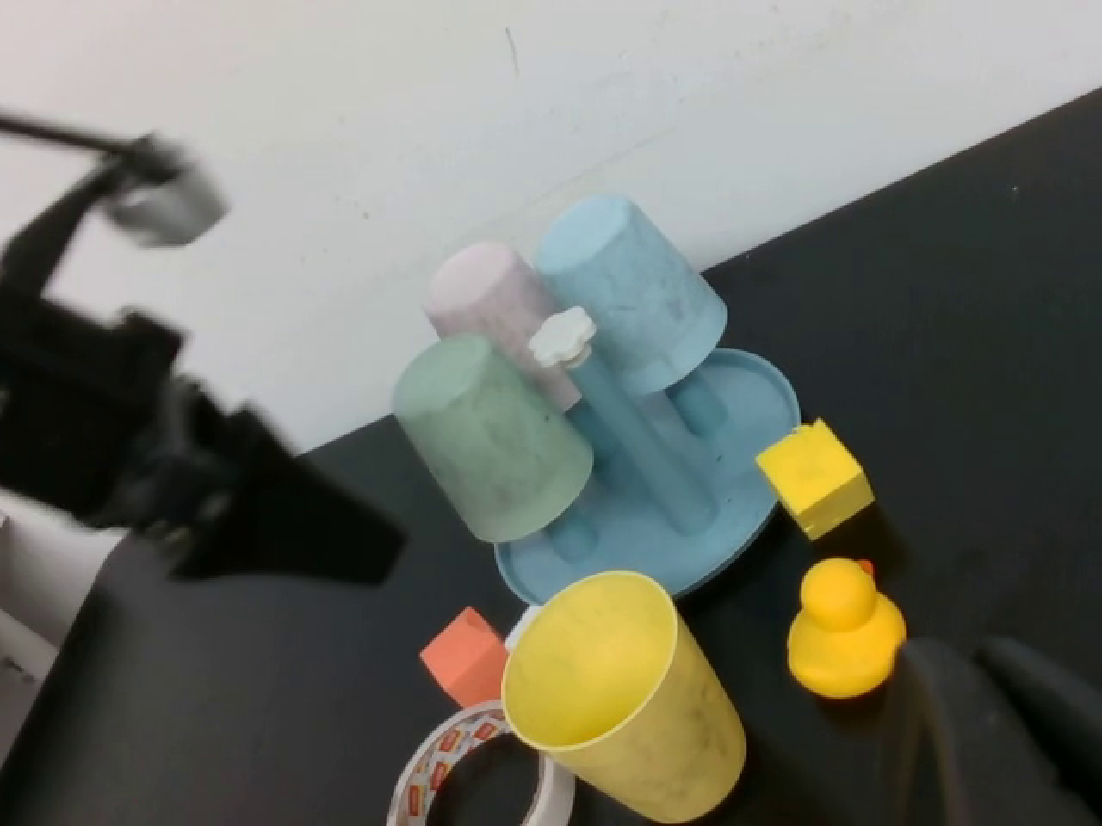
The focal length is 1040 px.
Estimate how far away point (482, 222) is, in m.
0.564
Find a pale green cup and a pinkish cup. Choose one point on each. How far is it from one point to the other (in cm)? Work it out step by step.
Pale green cup: at (491, 439), depth ≈ 39.9 cm
Pinkish cup: at (486, 289), depth ≈ 43.2 cm
Gap across the image ≈ 6.2 cm
Depth gap = 43.2 − 39.9 = 3.3 cm
Straight-line distance = √(gap across the image² + depth gap²) = √(6.2² + 3.3²) = 7.0 cm
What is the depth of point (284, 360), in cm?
64.0
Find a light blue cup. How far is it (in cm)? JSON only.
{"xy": [629, 293], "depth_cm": 42.5}
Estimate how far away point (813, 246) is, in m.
0.529
